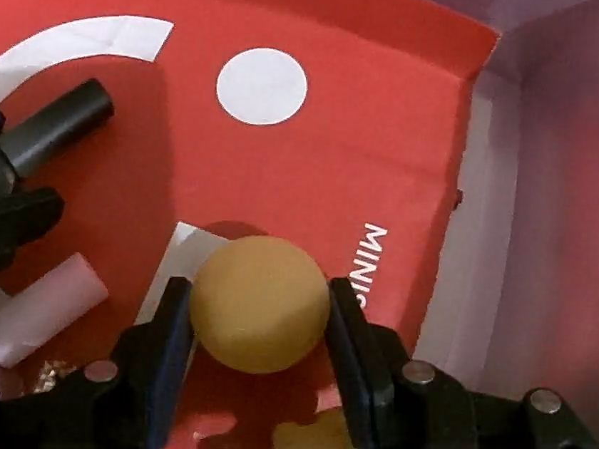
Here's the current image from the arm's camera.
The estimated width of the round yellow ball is 37 mm.
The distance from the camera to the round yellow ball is 110 mm.
